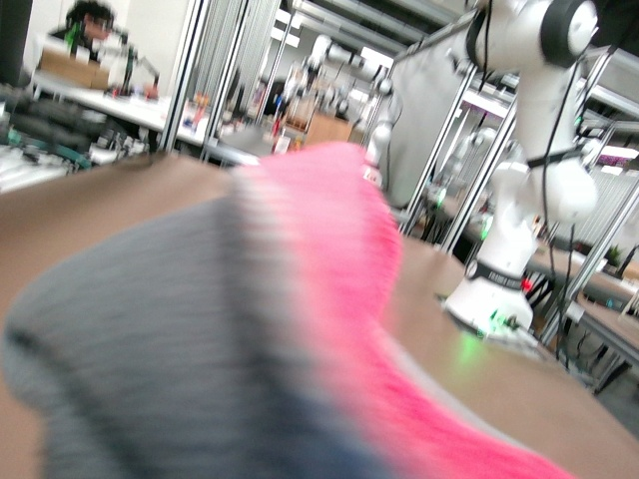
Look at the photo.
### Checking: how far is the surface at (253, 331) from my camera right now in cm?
approx. 7.9 cm

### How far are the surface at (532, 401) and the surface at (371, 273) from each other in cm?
approx. 71.3 cm

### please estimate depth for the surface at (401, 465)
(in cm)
approx. 9.5 cm

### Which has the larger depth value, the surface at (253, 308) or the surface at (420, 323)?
the surface at (420, 323)

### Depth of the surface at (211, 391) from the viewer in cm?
approx. 7.9 cm

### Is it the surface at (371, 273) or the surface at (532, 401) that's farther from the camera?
the surface at (532, 401)

